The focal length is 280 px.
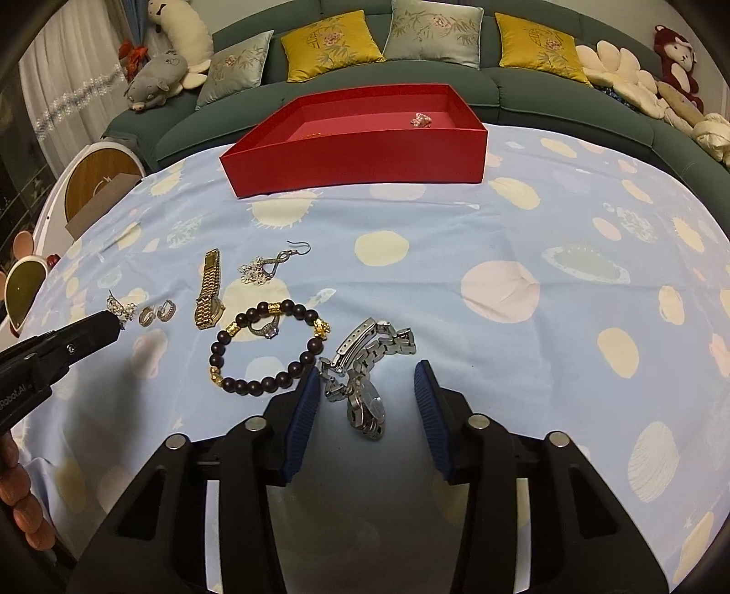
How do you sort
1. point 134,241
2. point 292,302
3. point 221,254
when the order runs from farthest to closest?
point 134,241 > point 221,254 > point 292,302

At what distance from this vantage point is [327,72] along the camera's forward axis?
85.7cm

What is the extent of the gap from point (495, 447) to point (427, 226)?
0.495ft

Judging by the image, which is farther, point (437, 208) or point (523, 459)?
point (437, 208)

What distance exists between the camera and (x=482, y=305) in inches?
5.57

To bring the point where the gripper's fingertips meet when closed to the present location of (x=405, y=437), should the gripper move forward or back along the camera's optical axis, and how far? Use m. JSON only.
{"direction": "back", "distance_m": 0.022}

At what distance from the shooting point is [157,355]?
150 mm

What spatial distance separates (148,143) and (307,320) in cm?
141.0

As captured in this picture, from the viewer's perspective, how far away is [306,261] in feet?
0.594

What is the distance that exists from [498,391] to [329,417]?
0.078 meters

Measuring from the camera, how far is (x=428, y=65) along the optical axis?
740mm

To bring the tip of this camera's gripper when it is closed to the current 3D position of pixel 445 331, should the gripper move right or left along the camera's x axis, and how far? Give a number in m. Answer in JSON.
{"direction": "right", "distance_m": 0.039}

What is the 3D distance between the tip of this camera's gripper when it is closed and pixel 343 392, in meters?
0.015

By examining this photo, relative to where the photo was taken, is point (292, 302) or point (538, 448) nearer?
point (538, 448)

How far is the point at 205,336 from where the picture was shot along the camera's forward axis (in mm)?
155

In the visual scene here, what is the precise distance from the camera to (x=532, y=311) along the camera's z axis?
13.4 cm

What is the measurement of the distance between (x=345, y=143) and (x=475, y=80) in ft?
2.600

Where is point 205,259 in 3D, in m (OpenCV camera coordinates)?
(-0.132, -0.031, 0.203)

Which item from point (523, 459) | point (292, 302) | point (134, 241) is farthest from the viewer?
point (134, 241)

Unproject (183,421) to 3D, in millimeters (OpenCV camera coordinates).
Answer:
(-101, 69, 121)

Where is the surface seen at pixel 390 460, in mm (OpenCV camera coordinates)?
(10, 68, 102)

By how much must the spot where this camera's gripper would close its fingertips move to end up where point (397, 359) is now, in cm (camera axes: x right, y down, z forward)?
(1.4, -0.7, 0.1)

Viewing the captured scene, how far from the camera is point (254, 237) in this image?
20.8cm

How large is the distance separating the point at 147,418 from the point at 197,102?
5.250ft

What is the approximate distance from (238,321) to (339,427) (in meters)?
0.086

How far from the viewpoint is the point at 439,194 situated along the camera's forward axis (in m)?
0.208

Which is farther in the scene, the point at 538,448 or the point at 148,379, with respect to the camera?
the point at 148,379
